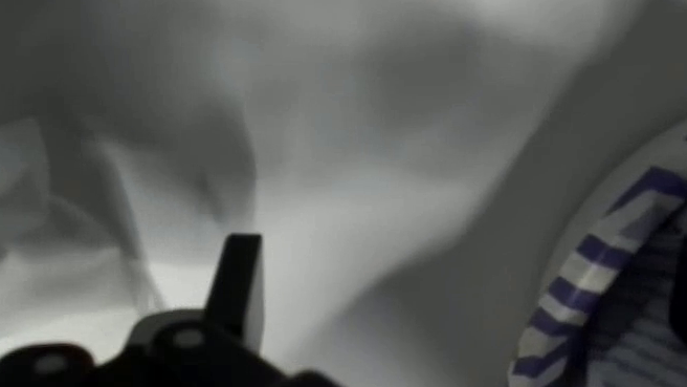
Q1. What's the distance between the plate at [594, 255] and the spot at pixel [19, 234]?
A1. 119 millimeters.

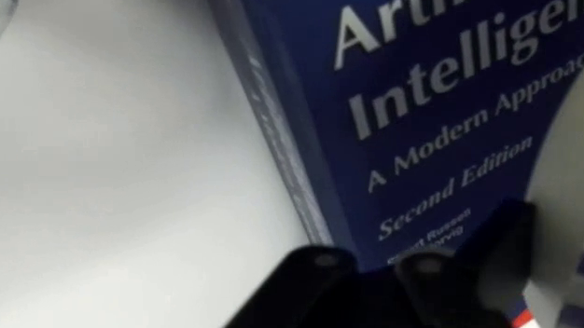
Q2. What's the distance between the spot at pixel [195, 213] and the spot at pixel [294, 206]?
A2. 38 millimeters.

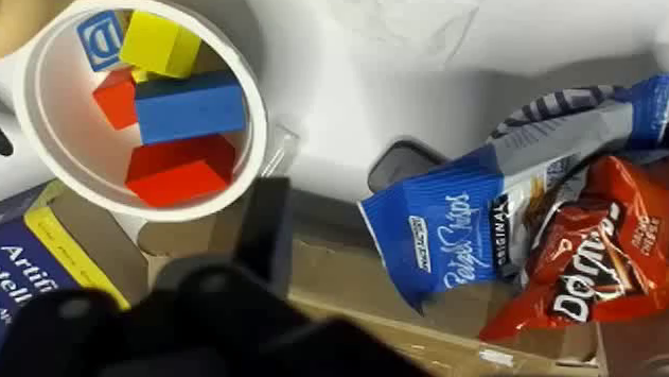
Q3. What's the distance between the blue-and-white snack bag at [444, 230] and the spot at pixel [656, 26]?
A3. 171 millimeters.

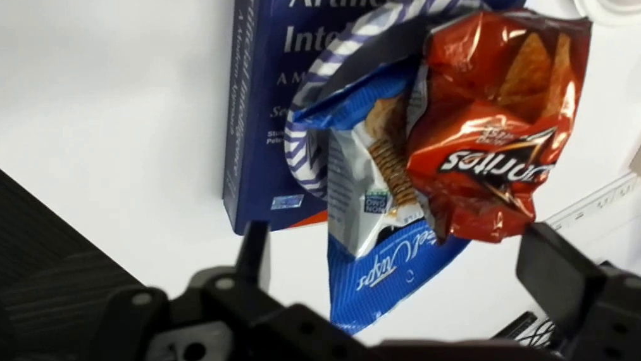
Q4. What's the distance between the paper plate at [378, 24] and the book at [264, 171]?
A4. 132 millimeters.

